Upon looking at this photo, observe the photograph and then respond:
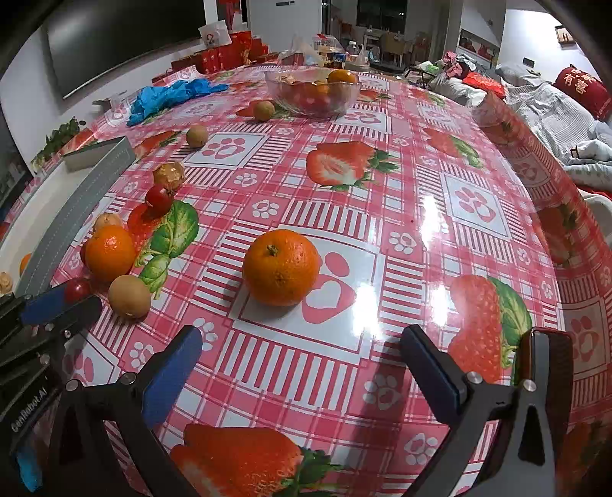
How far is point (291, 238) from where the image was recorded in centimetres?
10.8

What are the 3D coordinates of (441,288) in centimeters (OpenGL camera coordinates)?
(8.7, -1.6, -12.6)

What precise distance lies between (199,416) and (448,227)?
203mm

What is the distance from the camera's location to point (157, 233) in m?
0.152

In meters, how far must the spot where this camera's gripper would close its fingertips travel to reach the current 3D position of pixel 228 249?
0.065

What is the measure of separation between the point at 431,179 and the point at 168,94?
0.459 meters

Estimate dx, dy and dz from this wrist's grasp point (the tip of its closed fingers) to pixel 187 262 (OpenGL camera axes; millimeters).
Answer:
(-73, 36, -8)

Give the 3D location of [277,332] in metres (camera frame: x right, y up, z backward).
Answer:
(-0.011, -0.036, -0.114)

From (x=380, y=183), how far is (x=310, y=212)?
70mm

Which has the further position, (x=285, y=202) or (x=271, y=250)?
(x=285, y=202)

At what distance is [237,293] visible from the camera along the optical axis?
126mm

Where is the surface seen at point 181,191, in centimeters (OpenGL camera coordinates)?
(-10.2, 6.0, -17.7)

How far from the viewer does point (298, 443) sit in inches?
3.27

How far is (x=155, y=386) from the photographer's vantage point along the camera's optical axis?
6.1cm

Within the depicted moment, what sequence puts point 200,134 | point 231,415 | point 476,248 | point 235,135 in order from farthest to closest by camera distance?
point 235,135, point 200,134, point 476,248, point 231,415

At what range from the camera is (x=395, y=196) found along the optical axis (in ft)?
0.557

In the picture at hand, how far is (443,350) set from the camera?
105 mm

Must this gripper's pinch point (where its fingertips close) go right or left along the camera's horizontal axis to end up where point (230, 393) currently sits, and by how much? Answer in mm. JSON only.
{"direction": "left", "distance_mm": 34}

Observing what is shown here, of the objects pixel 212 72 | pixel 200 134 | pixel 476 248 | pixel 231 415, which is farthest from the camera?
pixel 212 72

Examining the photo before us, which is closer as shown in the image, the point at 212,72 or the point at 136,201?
the point at 136,201

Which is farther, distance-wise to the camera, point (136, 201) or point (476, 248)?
point (136, 201)

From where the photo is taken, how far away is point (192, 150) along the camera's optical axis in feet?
0.710

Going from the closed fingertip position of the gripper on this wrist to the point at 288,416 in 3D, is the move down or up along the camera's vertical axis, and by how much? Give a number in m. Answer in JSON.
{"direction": "down", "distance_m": 0.035}

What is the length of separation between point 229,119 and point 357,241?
24.2cm

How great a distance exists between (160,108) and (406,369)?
52.2cm

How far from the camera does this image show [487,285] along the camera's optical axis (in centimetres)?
12.5

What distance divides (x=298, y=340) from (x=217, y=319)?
1.76 inches
